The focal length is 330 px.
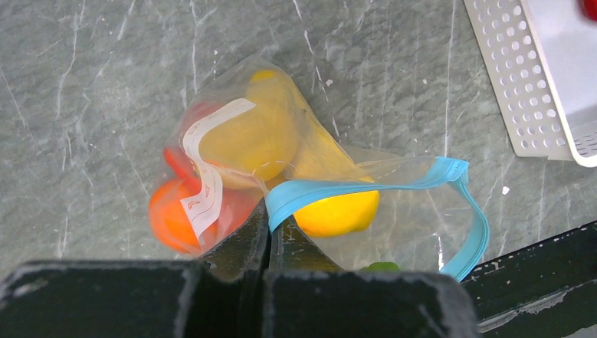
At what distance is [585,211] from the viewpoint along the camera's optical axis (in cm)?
40.7

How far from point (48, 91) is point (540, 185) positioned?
22.17 inches

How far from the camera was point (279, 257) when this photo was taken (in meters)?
0.08

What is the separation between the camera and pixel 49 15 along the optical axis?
0.33 metres

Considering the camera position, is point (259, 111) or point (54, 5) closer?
point (259, 111)

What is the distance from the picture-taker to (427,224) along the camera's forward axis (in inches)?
15.11

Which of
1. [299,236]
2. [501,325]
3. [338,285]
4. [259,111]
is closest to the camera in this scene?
[338,285]

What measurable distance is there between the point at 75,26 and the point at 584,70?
581 mm

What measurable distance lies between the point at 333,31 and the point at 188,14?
0.521 feet

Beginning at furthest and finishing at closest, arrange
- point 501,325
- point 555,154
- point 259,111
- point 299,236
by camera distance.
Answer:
point 501,325 → point 555,154 → point 259,111 → point 299,236

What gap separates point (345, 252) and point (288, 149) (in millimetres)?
173

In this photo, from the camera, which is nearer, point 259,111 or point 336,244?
point 259,111

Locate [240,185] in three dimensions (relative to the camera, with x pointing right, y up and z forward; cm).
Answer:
(-4.2, -1.2, 23.5)

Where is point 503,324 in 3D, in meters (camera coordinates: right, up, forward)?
(0.240, -0.182, 0.392)

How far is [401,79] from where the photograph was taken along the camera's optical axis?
37.7 centimetres

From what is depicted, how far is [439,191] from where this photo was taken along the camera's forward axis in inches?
15.16

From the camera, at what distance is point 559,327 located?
1.313ft

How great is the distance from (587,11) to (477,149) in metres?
0.21

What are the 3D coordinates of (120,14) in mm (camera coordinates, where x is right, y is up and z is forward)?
(-189, 163, 341)

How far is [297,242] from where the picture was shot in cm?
9.3

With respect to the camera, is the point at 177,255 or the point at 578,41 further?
the point at 578,41

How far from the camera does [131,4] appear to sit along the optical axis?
0.34 metres

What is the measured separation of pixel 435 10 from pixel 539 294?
0.36m
